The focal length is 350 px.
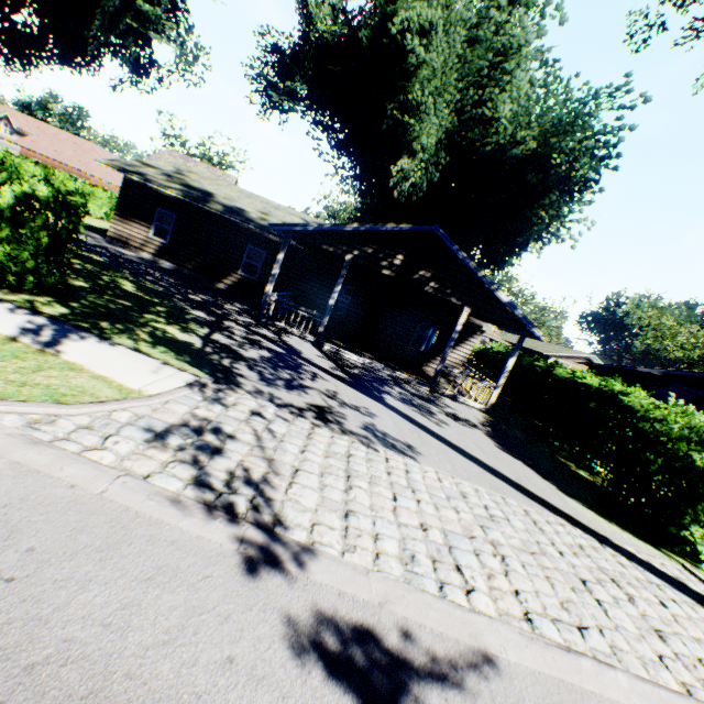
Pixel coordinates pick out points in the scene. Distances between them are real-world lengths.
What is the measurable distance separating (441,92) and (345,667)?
2345 centimetres

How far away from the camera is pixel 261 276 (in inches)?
737

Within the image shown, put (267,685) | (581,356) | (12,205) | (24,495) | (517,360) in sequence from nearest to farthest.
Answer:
(267,685) < (24,495) < (12,205) < (517,360) < (581,356)

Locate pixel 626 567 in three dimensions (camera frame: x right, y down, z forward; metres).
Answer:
(4.61, 3.61, 5.91)

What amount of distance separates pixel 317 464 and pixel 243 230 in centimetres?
1633

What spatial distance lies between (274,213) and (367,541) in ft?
65.0

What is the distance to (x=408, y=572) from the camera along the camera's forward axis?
3740mm

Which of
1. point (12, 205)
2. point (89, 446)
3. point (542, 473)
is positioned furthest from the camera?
point (542, 473)

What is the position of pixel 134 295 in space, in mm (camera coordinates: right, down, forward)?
(-6389, -1666, 10352)

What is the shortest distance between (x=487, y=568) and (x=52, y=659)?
4.18 m

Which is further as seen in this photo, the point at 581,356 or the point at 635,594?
the point at 581,356

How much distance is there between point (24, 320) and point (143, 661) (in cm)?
591

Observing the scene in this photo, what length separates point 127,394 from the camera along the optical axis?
4.79 meters

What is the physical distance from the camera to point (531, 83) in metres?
26.8

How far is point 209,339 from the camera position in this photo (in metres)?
9.09

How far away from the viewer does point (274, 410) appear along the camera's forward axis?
21.0 ft

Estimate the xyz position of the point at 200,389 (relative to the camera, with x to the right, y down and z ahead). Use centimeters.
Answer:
(-256, 64, 595)

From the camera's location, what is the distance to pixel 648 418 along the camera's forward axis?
26.7 feet

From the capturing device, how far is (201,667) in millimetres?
2225

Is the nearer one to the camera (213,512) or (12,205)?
(213,512)

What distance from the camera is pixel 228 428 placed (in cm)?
507

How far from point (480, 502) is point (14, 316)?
835cm

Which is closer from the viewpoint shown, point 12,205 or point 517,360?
point 12,205
